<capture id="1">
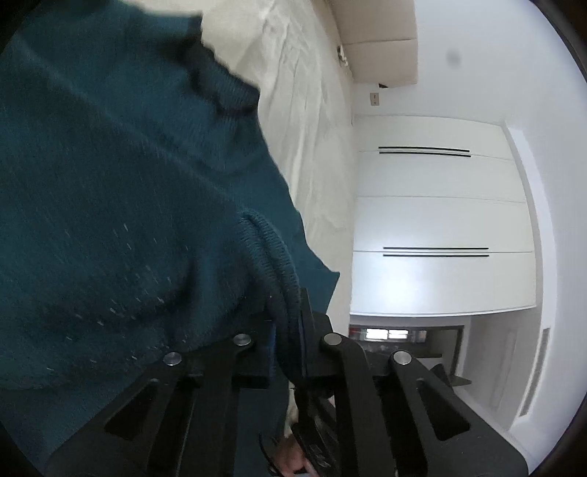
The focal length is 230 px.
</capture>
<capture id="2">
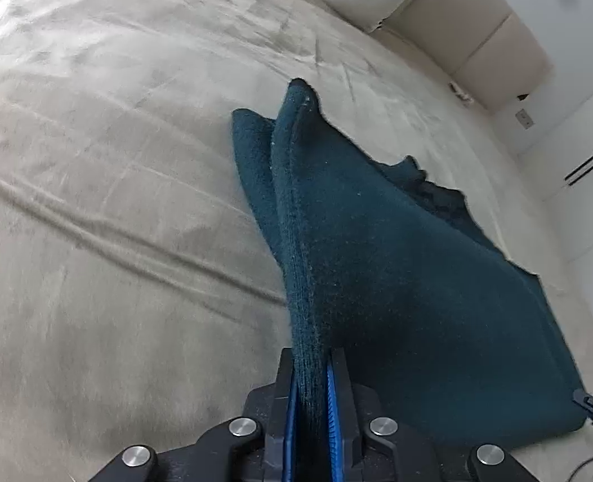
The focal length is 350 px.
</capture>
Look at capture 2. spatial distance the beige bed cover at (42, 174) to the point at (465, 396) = 26.7 centimetres.
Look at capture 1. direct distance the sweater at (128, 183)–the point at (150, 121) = 2.7 centimetres.
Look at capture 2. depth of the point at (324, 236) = 17.2 centimetres.
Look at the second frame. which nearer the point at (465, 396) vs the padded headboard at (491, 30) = The point at (465, 396).
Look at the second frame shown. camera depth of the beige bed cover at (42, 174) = 12.0 centimetres.
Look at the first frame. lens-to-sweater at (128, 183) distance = 6.9 centimetres.
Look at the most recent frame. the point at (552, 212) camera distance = 184.2 centimetres.
